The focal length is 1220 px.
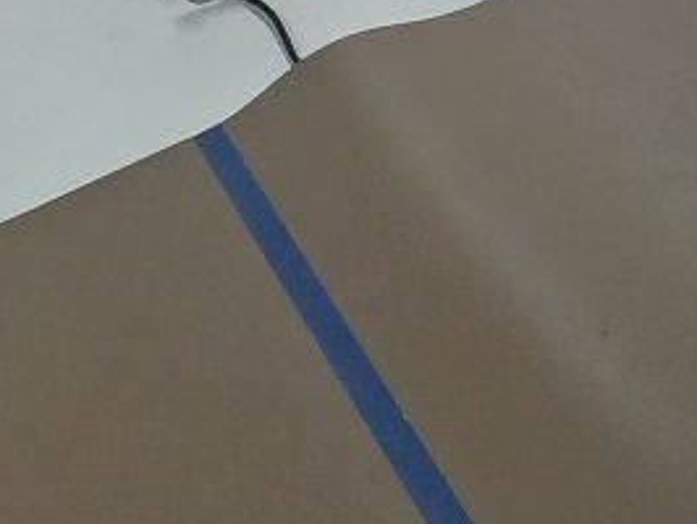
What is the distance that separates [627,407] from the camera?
1.050ft

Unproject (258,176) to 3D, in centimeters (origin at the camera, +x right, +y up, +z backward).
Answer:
(-2.8, 2.7, -38.4)

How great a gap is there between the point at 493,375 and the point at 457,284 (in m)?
0.032

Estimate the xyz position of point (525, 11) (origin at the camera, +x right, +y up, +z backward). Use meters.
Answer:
(0.059, 0.083, -0.412)

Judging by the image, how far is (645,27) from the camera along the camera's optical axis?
1.317ft

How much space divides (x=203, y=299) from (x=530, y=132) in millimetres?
114

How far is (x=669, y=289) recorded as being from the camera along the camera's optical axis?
1.117 ft

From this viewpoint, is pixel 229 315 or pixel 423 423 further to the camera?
pixel 229 315

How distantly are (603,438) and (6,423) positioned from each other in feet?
0.542

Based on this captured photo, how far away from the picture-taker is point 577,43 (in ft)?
1.316

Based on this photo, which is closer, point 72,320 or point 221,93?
point 72,320

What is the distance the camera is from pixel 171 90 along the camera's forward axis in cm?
56.3

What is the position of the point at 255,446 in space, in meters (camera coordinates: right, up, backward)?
(-0.025, -0.050, -0.328)

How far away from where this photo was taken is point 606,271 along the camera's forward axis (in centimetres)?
34.6

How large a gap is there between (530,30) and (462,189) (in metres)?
0.071

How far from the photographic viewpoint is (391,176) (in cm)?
37.6

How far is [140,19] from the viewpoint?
596mm

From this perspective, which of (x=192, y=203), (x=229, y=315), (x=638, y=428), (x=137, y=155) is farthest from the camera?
(x=137, y=155)

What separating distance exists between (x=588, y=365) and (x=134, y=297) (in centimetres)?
13.3

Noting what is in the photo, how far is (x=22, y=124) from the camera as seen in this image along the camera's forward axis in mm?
562

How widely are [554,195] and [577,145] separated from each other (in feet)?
0.069

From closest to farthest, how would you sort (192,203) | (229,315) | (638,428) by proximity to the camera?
(638,428), (229,315), (192,203)

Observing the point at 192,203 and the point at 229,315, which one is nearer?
the point at 229,315
